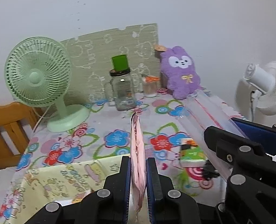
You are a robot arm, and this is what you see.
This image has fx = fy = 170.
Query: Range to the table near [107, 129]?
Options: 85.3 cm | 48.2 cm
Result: 48.2 cm
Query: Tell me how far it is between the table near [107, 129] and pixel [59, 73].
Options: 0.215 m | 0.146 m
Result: 0.215 m
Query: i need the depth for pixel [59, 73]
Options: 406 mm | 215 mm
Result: 406 mm
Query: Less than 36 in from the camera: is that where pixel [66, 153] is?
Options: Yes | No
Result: Yes
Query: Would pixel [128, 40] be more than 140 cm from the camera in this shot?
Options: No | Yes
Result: No
